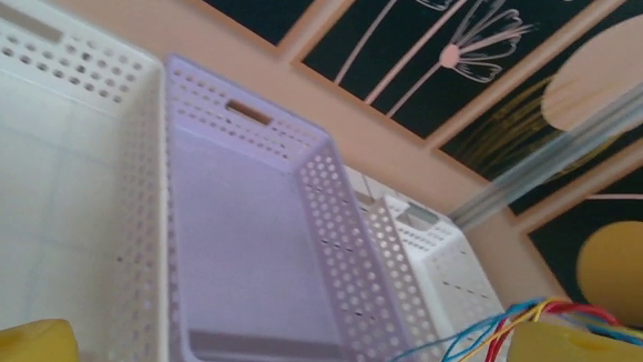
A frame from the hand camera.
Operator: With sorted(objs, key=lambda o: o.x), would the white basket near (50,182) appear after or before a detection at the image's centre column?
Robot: before
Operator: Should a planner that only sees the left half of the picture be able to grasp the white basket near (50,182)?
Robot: yes
